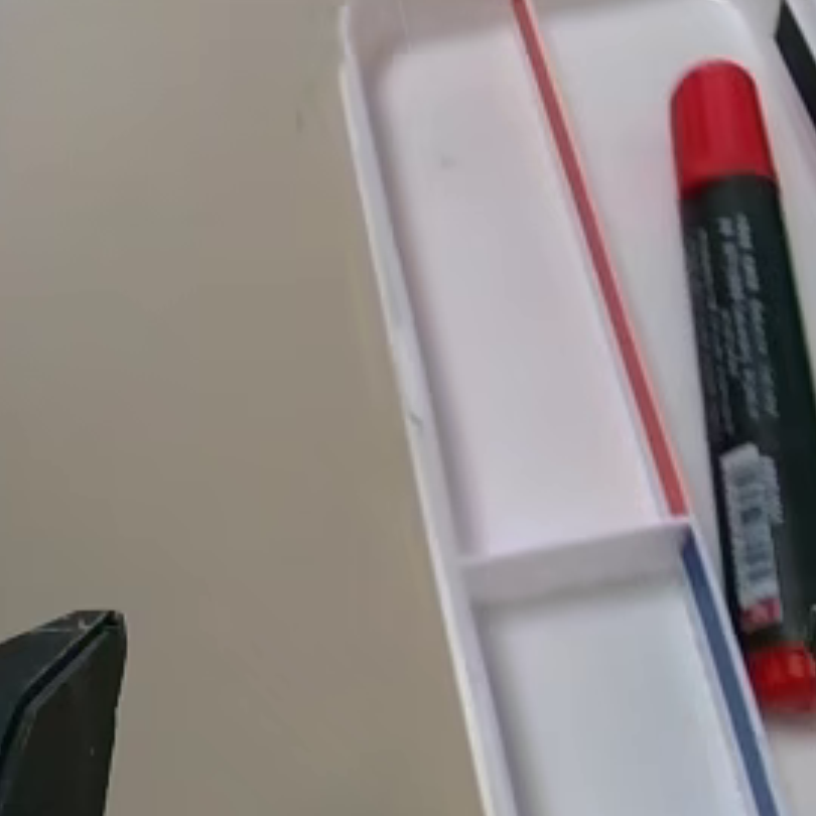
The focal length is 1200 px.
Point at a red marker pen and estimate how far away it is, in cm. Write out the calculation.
Location: (787, 563)
Edges: (705, 394), (810, 381)
Size in pixels = sqrt((810 - 705)^2 + (394 - 381)^2) = 106 px
Real size ≈ 1.6 cm
Depth = focal length * real size / size in pixels = 1200 * 1.6 / 106 = 18.1 cm
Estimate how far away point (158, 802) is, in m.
0.185
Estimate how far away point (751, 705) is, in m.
0.171
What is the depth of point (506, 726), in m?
0.181
